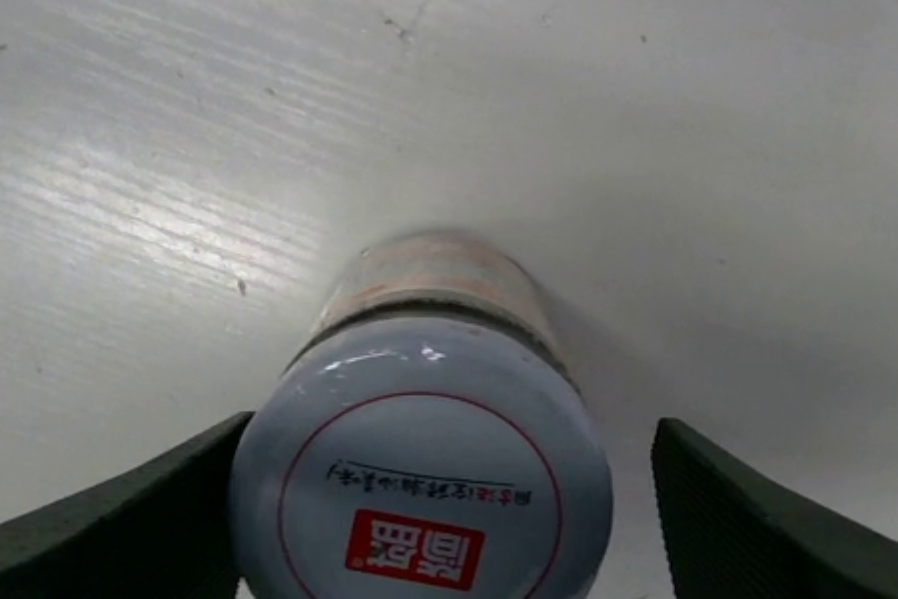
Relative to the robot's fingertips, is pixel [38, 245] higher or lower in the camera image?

Higher.

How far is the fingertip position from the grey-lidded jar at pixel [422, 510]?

31 mm.

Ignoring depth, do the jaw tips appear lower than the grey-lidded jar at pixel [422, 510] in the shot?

No.

